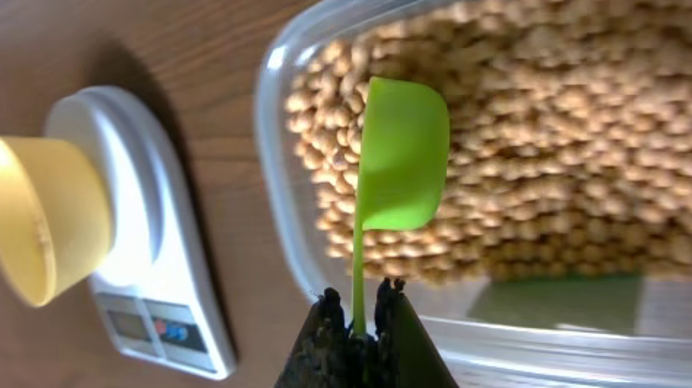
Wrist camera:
### When you look at this picture and think about how far things are from the camera, which would you say is nearer, the spot at pixel (205, 38) or the beans located at (573, 127)?
the beans located at (573, 127)

### dist the spot at pixel (374, 31) to the green scoop located at (397, 156)? Roughly is fine.
50 millimeters

### camera to the green scoop located at (397, 156) distance pls
Roughly is fine.
124 millimeters

### Please compute the straight-line distance between the spot at pixel (497, 72) and the beans located at (573, 127). Roughly is fine.
27 millimeters

### depth of the spot at pixel (497, 72)
Roughly is fine.
138 millimeters

